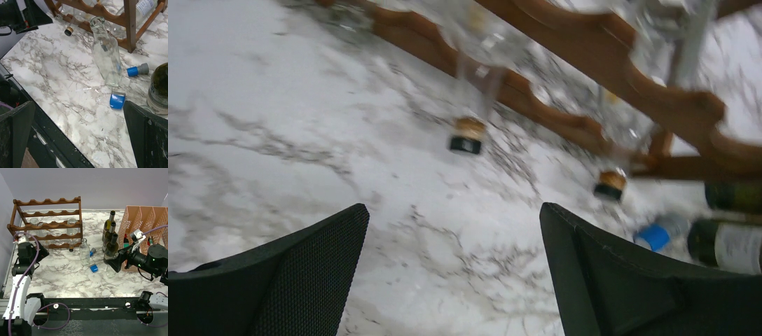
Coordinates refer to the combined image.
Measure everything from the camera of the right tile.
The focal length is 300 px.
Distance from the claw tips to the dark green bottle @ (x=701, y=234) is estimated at 42.9 centimetres.
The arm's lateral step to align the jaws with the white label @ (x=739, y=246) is 34.3 centimetres to the right.
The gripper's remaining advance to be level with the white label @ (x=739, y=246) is 8.3 centimetres.
